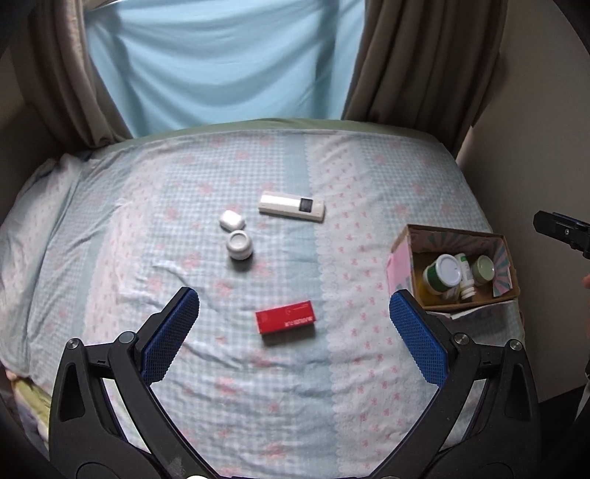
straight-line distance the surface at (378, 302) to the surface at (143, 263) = 54.4 centimeters
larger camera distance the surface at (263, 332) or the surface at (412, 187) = the surface at (412, 187)
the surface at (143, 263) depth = 45.6 centimeters
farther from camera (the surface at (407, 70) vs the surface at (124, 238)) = the surface at (407, 70)
